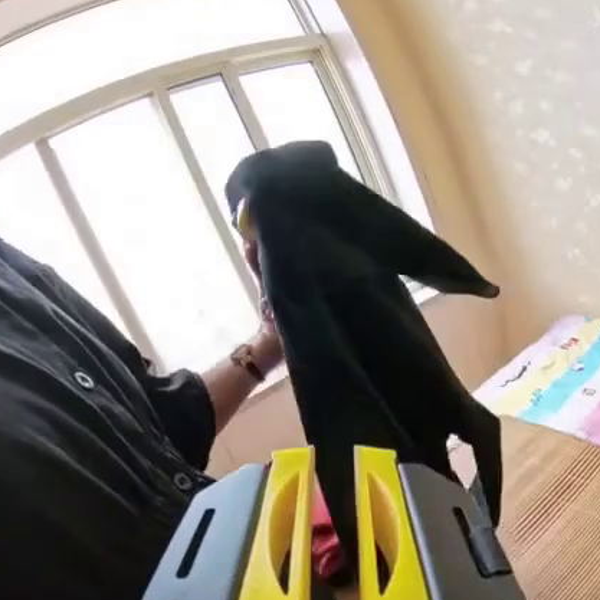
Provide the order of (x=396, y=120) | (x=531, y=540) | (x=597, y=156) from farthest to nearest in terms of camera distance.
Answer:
(x=396, y=120) → (x=597, y=156) → (x=531, y=540)

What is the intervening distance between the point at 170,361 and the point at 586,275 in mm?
1888

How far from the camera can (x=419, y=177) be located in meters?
1.96

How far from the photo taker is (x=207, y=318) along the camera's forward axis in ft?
6.02

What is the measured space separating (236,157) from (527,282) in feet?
4.96

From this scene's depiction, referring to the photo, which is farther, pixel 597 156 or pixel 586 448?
pixel 597 156

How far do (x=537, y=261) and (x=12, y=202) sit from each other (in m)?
2.34

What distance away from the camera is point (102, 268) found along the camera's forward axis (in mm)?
1647

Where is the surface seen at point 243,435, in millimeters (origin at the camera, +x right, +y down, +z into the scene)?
(-248, 565, 1653)

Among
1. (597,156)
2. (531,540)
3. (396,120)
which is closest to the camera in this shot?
(531,540)

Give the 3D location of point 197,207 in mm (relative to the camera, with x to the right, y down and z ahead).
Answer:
(-447, -427, 1830)

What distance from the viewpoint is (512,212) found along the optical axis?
183.9cm

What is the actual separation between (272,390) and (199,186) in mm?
963

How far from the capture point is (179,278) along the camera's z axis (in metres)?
1.79

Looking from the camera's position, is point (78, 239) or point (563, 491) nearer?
point (563, 491)

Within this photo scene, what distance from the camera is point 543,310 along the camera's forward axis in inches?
72.47

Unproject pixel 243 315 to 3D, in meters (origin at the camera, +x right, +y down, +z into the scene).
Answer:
(-0.257, 0.066, 1.887)

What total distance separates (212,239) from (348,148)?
2.834ft

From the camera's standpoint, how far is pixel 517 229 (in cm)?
184.9

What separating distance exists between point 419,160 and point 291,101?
0.69 meters

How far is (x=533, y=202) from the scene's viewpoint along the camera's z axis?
1.72 metres

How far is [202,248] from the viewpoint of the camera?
1831mm

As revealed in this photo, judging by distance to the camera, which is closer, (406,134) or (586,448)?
(586,448)
